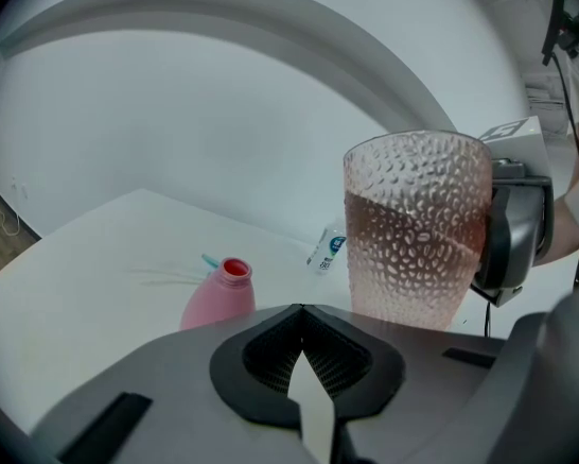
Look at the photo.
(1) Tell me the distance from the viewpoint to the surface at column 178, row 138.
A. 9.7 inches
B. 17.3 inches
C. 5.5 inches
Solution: B
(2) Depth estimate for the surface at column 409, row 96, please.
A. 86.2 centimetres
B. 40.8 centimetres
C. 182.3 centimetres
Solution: B
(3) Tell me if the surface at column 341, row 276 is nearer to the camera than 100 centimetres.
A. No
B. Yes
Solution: B
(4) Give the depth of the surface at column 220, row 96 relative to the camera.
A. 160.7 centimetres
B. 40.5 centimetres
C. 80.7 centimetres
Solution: B
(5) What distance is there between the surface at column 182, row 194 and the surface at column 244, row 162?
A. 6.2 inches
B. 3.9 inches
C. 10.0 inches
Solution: C
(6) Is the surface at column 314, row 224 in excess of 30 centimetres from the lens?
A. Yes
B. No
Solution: A
